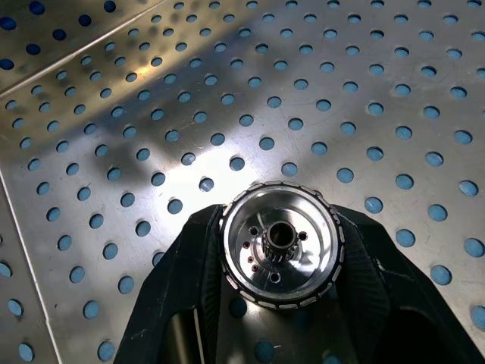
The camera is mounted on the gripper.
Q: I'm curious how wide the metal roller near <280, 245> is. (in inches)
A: 1.3 inches
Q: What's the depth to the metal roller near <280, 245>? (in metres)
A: 0.089 metres
